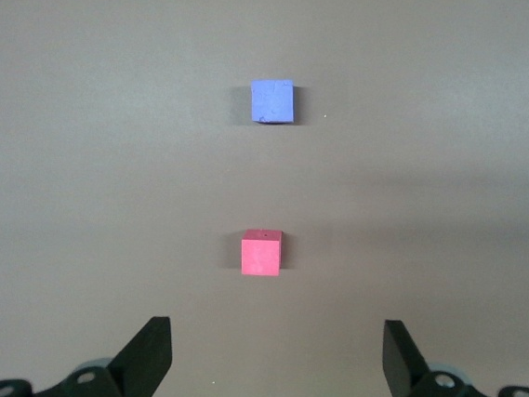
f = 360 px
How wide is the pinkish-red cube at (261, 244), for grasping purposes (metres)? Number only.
0.060
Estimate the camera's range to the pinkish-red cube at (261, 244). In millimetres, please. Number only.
567
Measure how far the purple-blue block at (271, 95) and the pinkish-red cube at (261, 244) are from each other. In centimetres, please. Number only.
22.6
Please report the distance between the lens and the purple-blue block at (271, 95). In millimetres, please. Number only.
527
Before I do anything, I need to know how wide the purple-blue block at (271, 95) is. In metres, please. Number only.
0.059
